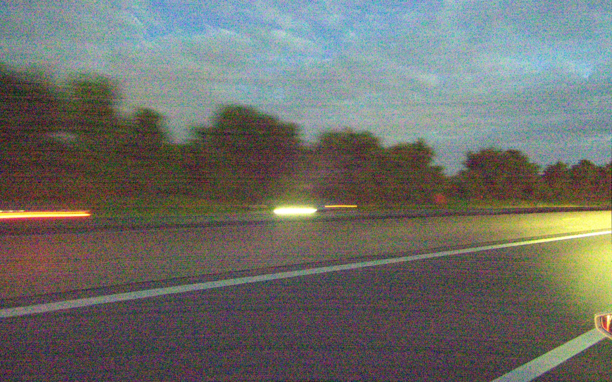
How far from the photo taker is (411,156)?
1740 inches

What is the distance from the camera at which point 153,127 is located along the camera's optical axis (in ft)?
92.1

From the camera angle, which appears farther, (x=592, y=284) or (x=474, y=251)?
(x=474, y=251)

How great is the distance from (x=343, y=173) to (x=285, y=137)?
848cm

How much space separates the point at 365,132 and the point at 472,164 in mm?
27274

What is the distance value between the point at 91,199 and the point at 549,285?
28712 millimetres

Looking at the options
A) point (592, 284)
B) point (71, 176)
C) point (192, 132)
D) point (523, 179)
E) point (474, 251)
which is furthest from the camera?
point (523, 179)

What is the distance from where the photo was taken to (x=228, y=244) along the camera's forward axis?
18.6ft

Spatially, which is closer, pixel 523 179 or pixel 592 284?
pixel 592 284

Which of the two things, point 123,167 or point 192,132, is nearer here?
point 123,167

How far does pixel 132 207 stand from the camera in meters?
25.4

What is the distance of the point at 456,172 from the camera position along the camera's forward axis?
5432cm

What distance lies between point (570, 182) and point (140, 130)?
86.2 meters

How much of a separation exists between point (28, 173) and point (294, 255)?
2536cm

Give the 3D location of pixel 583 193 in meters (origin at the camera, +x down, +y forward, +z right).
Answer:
(-0.07, 72.80, 63.85)

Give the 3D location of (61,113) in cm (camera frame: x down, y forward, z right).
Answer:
(-554, 2252, -1769)

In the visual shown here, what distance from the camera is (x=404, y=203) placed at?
4151 centimetres

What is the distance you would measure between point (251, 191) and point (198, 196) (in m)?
5.05

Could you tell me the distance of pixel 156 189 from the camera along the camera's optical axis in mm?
26874

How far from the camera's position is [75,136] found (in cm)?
2408

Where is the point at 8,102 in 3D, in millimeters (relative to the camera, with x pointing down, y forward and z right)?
(-5889, 21295, -20358)

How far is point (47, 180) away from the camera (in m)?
24.3

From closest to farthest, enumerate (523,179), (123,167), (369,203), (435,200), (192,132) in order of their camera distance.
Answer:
1. (123,167)
2. (192,132)
3. (369,203)
4. (435,200)
5. (523,179)
